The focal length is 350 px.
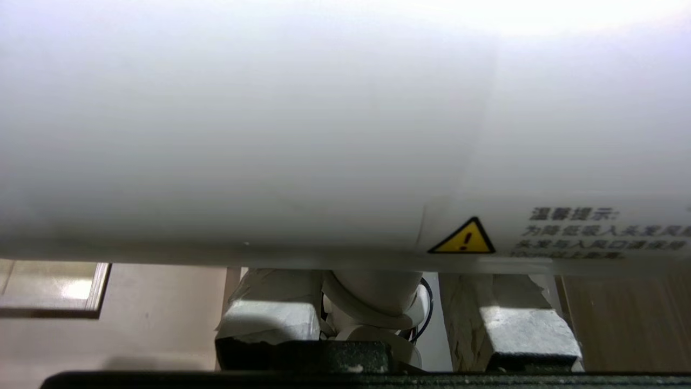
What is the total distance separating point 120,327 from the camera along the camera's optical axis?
28.12 inches

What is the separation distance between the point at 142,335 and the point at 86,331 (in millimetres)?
102

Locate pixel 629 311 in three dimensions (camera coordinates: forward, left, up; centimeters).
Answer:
(91.8, -74.9, -31.1)

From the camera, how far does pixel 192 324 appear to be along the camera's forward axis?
0.790 m

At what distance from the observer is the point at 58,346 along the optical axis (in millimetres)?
653

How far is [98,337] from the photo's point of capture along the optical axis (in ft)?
2.264

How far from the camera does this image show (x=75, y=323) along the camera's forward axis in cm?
67.7

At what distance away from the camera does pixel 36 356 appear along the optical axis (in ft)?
2.077

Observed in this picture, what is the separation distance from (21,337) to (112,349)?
0.146 meters

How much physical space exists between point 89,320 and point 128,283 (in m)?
0.094

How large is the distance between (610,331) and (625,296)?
10.2 cm

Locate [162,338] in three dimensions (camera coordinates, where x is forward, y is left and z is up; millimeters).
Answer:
(750, 405, -312)

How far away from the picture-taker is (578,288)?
40.67 inches

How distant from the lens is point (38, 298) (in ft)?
1.893

